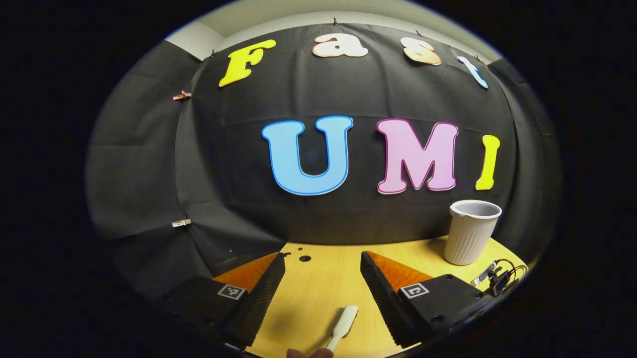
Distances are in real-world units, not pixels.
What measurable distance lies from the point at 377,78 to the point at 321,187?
531 mm

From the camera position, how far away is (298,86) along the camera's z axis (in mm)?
496

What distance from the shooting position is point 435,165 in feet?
1.579

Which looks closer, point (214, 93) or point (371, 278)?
point (371, 278)

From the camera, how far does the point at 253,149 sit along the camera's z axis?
57.1cm

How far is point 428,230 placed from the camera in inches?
22.98

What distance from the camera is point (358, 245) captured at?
0.698 m

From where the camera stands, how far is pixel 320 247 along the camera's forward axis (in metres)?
0.729

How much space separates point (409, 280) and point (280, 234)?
0.721m

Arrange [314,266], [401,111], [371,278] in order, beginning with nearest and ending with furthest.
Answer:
[371,278], [401,111], [314,266]

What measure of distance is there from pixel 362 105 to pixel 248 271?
1.910ft

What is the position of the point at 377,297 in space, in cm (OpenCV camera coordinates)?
(4.2, 9.3, 7.9)

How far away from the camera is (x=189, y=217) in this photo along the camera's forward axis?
0.560 m

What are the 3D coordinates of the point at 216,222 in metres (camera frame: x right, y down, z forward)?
(-0.501, 0.225, 0.647)

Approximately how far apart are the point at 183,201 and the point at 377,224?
886mm

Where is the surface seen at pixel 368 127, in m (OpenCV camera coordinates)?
(0.170, -0.215, 0.496)

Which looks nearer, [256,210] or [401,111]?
[401,111]

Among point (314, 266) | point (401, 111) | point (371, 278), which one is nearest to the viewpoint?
point (371, 278)

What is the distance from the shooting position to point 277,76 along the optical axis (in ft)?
1.626

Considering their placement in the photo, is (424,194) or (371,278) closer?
(371,278)

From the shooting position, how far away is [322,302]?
1.197 feet

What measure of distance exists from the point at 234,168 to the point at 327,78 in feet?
1.840

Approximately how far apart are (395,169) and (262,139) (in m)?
0.507
